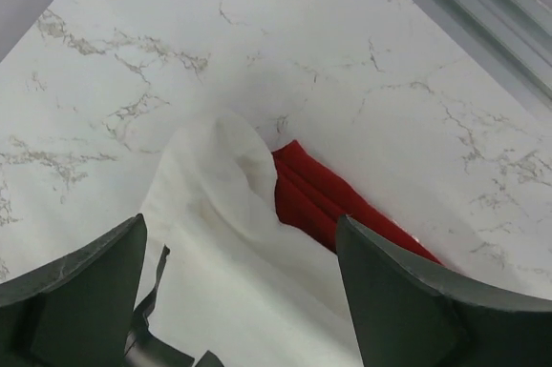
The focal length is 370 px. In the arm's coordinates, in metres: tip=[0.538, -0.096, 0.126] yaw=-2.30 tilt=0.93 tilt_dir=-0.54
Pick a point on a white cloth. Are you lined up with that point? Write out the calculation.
White cloth: at (251, 289)
Where the gripper would land, going straight down: (256, 221)
Offset right in the image ≈ -0.001 m
Offset up in the image ≈ -0.030 m
Image right, in the arm's axes = (cos(yaw), sin(yaw)) = (cos(-2.30), sin(-2.30)) = (-0.666, -0.746)
Image up, in the arm's axes = (-sin(yaw), cos(yaw)) = (0.746, -0.666)
Move = offset right × image right + offset up × image up = -0.001 × (-0.666, -0.746) + (-0.030) × (0.746, -0.666) = (-0.022, 0.021) m
Target = tip + move = (0.538, -0.096) + (-0.022, 0.021) = (0.516, -0.075) m
Length of the move = √((-0.022)² + 0.021²) = 0.030 m
Lined up (within 0.02 m)? 0.030 ≥ 0.02, so no
